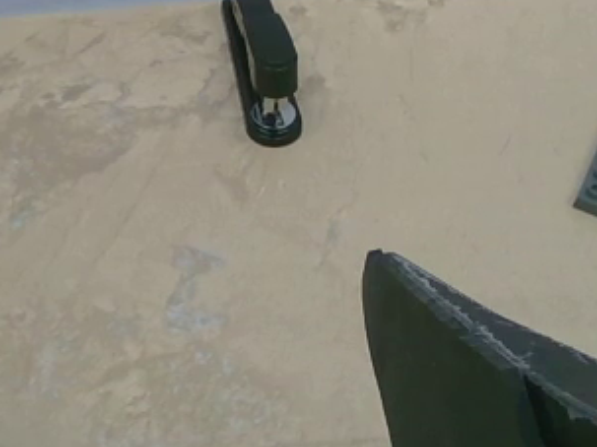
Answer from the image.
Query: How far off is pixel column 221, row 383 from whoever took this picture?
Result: 39.7 cm.
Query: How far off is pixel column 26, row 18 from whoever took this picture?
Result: 56.8 cm.
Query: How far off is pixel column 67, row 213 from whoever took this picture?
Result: 45.5 cm.
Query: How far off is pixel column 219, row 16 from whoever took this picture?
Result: 57.6 cm.
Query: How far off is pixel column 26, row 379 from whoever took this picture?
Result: 39.1 cm.
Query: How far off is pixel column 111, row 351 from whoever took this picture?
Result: 40.3 cm.
